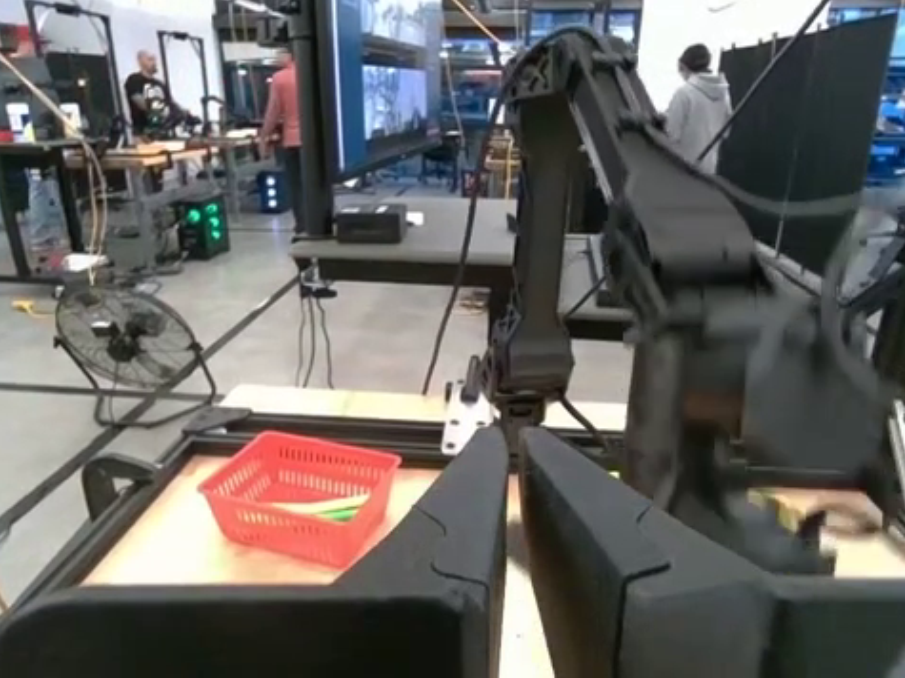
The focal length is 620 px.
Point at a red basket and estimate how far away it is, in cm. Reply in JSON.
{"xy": [290, 467], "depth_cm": 62.8}
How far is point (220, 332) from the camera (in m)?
3.26
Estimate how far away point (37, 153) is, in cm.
358.4
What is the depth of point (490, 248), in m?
1.01
